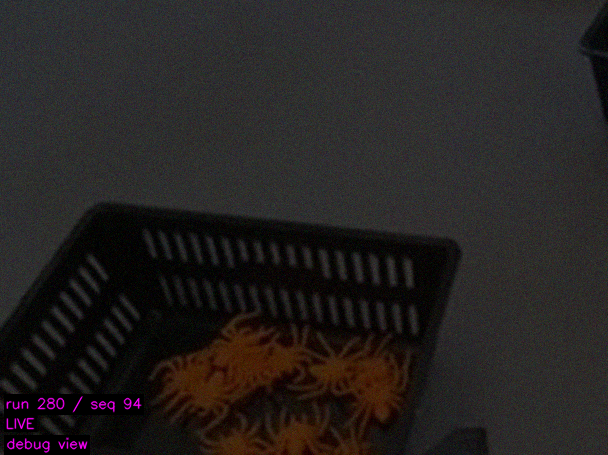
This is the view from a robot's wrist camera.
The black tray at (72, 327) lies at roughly 37 cm from the camera.
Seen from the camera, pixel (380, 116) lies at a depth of 49 cm.
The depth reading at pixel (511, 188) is 43 cm.
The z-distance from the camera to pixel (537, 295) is 38 cm.
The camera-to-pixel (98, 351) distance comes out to 38 cm.
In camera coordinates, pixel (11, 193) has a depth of 50 cm.
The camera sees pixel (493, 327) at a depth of 37 cm.
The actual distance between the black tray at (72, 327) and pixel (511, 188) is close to 21 cm.
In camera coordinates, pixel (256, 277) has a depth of 38 cm.
